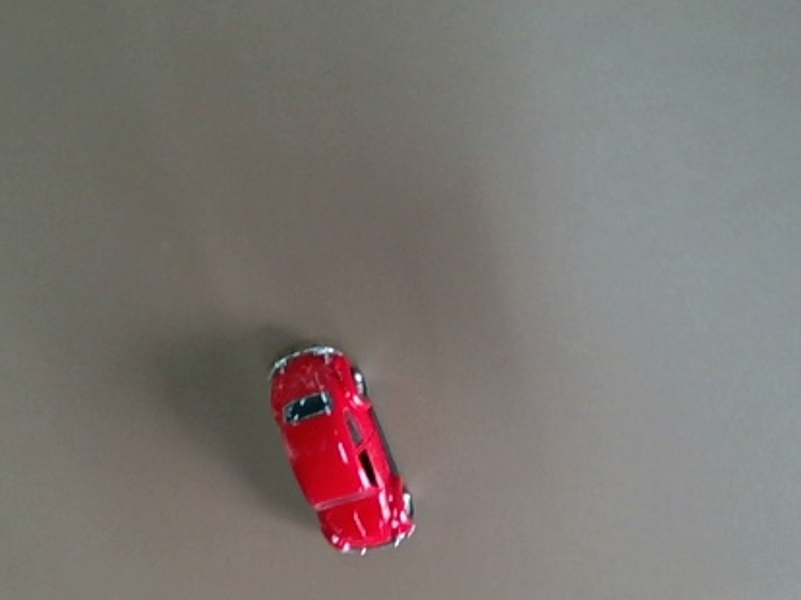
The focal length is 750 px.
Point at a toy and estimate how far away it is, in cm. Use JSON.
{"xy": [341, 450], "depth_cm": 35.0}
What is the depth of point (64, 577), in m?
0.454
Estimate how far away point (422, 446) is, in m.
0.381
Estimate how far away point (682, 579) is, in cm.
37.8
